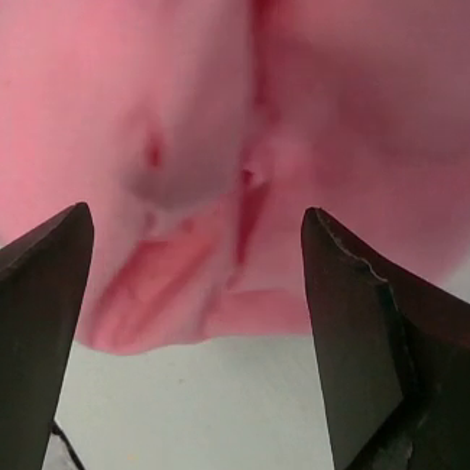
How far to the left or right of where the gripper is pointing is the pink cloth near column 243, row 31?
12 mm right

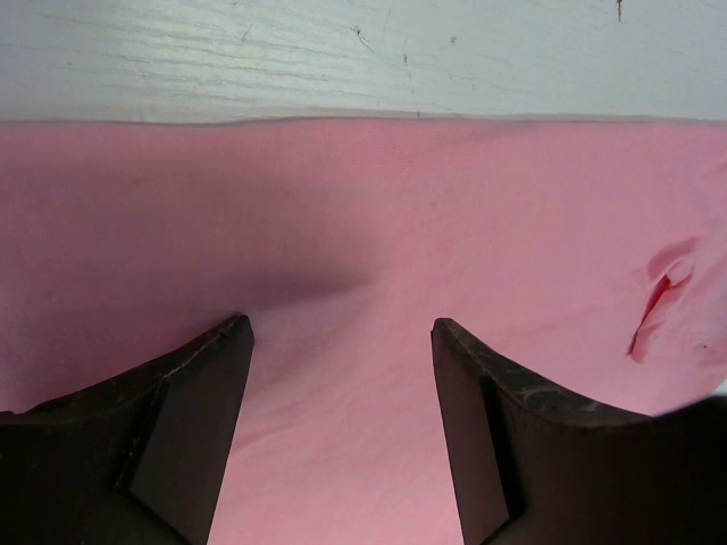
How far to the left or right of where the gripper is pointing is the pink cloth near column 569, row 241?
116 mm right

